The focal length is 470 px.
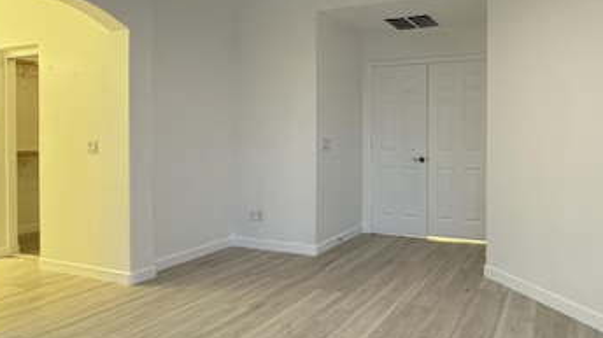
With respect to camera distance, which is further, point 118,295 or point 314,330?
point 118,295

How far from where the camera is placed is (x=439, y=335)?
9.29 ft

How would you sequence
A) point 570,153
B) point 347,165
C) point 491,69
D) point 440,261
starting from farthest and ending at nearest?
point 347,165 → point 440,261 → point 491,69 → point 570,153

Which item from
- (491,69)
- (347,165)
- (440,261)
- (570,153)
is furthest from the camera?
(347,165)

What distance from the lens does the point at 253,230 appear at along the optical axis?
520 cm

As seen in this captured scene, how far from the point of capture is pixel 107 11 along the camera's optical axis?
3762 millimetres

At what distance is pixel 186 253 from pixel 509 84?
3.28 meters

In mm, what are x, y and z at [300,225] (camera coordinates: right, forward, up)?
(24, 4902, -560)

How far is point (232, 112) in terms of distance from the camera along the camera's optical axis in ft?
17.0

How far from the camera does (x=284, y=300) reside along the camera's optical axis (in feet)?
11.7

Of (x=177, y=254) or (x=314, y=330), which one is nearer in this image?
(x=314, y=330)

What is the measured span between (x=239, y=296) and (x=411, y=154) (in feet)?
9.11

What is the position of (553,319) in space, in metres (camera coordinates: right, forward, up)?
(1.65, 2.94, -0.98)

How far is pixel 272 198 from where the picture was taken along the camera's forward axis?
16.6ft

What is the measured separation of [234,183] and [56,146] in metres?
1.65

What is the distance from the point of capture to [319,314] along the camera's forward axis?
3.27 m

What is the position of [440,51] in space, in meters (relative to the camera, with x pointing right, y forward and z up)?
(1.61, 5.18, 1.34)

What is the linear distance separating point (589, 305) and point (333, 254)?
2.51 m

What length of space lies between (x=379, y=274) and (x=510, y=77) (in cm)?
199

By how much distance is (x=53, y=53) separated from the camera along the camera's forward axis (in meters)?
4.36

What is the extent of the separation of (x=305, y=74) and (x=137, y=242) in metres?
2.15

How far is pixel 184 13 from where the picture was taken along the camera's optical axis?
4.54m

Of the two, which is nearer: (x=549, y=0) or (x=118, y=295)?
(x=549, y=0)
